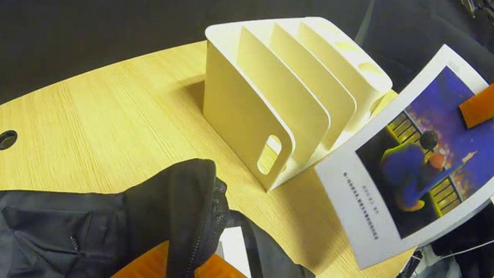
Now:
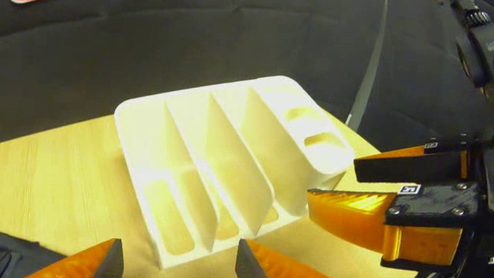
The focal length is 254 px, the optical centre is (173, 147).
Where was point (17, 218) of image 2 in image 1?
[79, 172]
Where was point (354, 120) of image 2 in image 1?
hidden
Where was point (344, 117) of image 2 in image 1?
hidden
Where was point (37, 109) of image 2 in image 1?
[70, 52]
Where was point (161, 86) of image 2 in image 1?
[196, 27]
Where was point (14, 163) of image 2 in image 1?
[47, 113]
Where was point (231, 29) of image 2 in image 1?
out of view
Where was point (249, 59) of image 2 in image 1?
[270, 6]
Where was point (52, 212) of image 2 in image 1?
[124, 156]
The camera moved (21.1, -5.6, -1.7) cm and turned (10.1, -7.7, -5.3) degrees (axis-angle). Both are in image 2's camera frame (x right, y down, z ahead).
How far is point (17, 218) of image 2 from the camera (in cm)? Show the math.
In image 1: (79, 172)
Lens distortion: too large to triangulate
Depth ≈ 43.9 cm
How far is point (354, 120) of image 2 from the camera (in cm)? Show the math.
In image 1: hidden, so can't triangulate
Depth ≈ 95.7 cm
